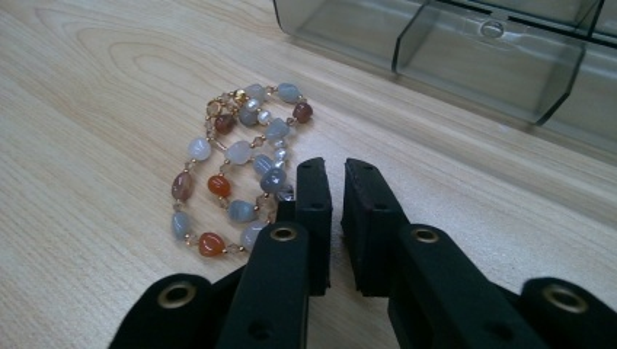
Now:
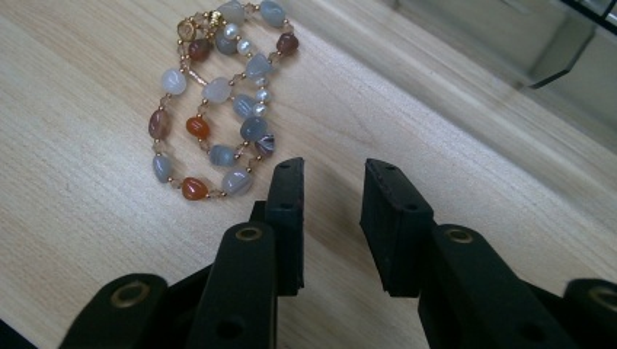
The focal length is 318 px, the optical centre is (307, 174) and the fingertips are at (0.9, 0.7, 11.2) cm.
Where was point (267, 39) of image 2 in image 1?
[284, 113]
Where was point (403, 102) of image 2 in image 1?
[417, 152]
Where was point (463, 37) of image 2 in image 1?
[462, 95]
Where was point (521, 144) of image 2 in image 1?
[550, 180]
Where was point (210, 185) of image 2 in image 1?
[227, 241]
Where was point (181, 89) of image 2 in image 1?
[205, 155]
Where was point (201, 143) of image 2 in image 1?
[221, 201]
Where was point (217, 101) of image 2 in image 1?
[238, 163]
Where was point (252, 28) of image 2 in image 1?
[271, 106]
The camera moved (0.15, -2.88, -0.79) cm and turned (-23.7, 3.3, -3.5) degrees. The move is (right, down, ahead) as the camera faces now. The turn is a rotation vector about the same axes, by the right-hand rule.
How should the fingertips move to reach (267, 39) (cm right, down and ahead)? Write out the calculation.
In image 1: (284, 113)
Lens distortion: small
With the camera's turn undone = (284, 113) rotated by (23.7, -3.3, 3.5) degrees = (268, -48)
Parallax in y = -48 - 39 = -87 px
Pixels from centre = -48 - 174 = -222 px
Depth = (focal length × move down - pixels from centre × move ahead) / parallax = (318 × (-2.88) - (-222) × (-0.79)) / (-87) = (-915.84 - 175.38) / (-87) = -1091.22 / (-87) = 12.5 cm
Right of the camera = (x - centre x) × depth / focal length = (267 - 307) × 12.5 / 318 = -1.6 cm
Down from the camera = (y - centre y) × depth / focal length = (39 - 174) × 12.5 / 318 = -5.3 cm
Offset = (right, down, depth) - fingertips = (-1.6, -5.3, 12.5) - (0.9, 0.7, 11.2) = (-2.5, -6.0, 1.3) cm
Between the fingers? no
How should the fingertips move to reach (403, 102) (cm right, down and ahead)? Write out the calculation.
In image 1: (417, 152)
Lens distortion: small
With the camera's turn undone = (417, 152) rotated by (23.7, -3.3, 3.5) degrees = (414, 17)
Parallax in y = 17 - 102 = -85 px
Pixels from centre = 17 - 174 = -157 px
Depth = (focal length × move down - pixels from centre × move ahead) / parallax = (318 × (-2.88) - (-157) × (-0.79)) / (-85) = (-915.84 - 124.03) / (-85) = -1039.87 / (-85) = 12.2 cm
Right of the camera = (x - centre x) × depth / focal length = (403 - 307) × 12.2 / 318 = 3.7 cm
Down from the camera = (y - centre y) × depth / focal length = (102 - 174) × 12.2 / 318 = -2.8 cm
Offset = (right, down, depth) - fingertips = (3.7, -2.8, 12.2) - (0.9, 0.7, 11.2) = (2.8, -3.5, 1.0) cm
Between the fingers? no
